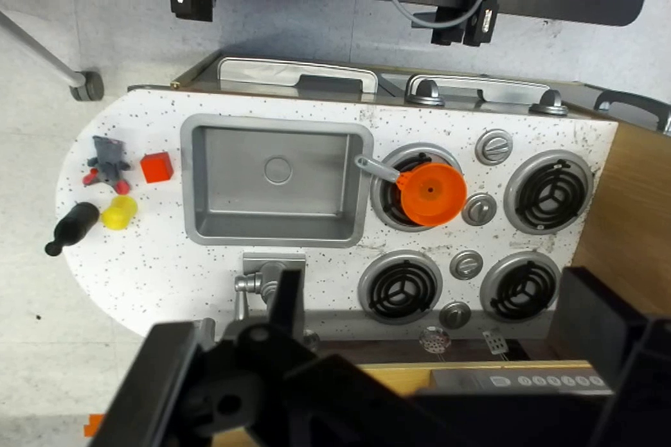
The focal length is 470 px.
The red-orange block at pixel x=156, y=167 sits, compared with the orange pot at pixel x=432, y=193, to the left in the photo.
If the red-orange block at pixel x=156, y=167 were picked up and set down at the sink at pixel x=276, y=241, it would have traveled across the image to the right.
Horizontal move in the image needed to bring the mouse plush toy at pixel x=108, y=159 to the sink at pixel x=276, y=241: right.
